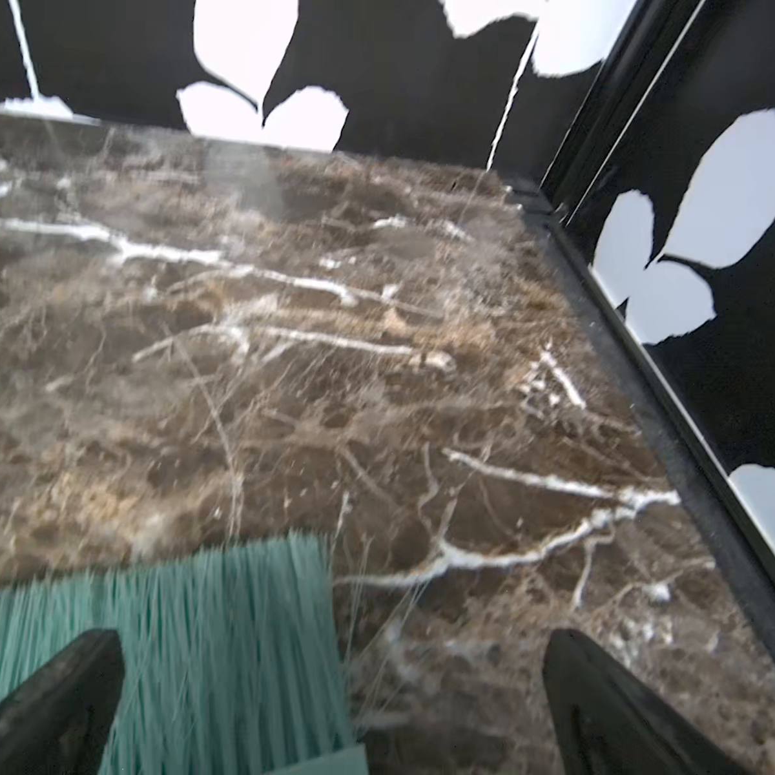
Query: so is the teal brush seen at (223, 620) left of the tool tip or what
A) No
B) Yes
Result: B
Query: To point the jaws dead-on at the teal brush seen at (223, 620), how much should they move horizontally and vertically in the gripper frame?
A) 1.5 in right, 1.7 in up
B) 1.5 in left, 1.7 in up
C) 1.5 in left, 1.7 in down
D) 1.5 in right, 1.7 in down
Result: C
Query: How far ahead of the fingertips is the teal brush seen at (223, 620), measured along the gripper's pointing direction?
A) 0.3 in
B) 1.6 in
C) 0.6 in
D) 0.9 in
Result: B
